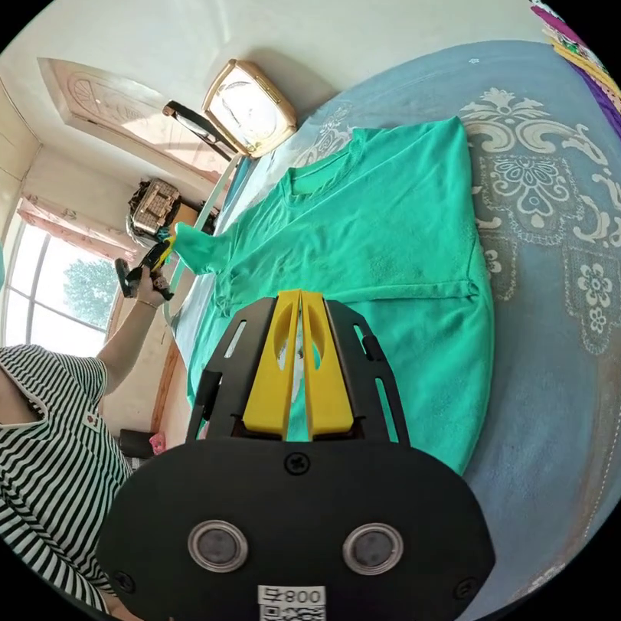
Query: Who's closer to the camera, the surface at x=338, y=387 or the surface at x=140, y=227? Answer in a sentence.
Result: Weighing the surface at x=338, y=387 against the surface at x=140, y=227 for camera distance, the nearer is the surface at x=338, y=387.
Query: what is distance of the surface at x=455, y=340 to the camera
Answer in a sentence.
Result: In camera coordinates, the surface at x=455, y=340 has a depth of 0.145 metres.
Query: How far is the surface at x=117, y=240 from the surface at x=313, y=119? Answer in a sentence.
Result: The distance separating the surface at x=117, y=240 and the surface at x=313, y=119 is roughly 2.741 metres.
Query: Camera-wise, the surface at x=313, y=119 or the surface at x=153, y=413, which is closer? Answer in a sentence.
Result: Of the surface at x=313, y=119 and the surface at x=153, y=413, nearest the camera position is the surface at x=313, y=119.
